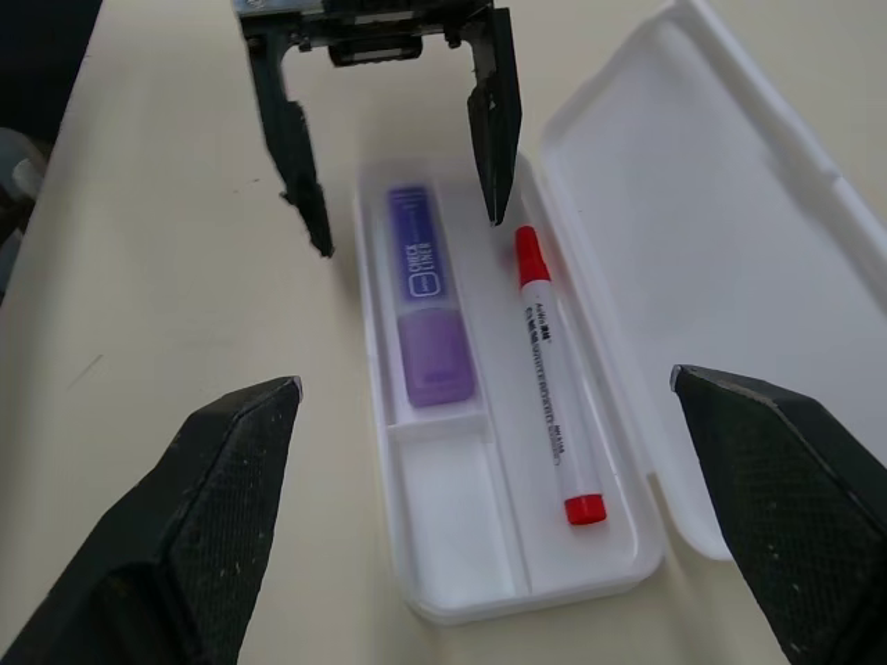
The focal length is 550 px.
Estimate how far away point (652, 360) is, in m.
0.20
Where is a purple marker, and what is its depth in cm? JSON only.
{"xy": [435, 352], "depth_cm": 20.5}
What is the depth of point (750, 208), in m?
0.17
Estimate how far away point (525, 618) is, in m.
0.18
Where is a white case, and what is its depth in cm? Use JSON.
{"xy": [710, 241], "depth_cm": 18.4}
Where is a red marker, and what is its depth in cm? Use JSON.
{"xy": [568, 432], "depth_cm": 20.1}
